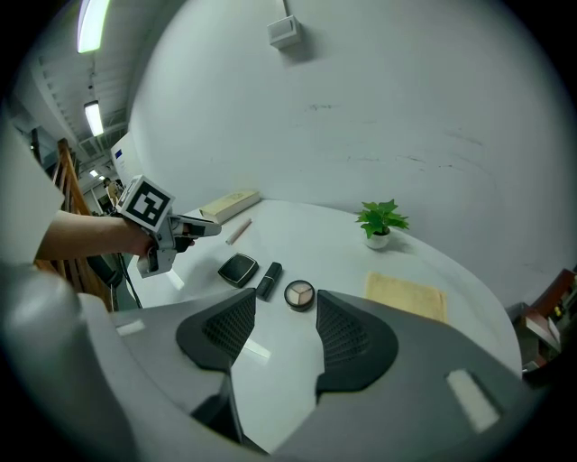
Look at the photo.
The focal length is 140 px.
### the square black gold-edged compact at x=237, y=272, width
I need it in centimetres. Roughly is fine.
7 centimetres

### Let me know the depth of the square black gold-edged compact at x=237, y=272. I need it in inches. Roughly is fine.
10 inches

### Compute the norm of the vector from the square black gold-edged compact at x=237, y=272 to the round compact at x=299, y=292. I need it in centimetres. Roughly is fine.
13 centimetres

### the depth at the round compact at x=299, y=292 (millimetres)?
210 millimetres

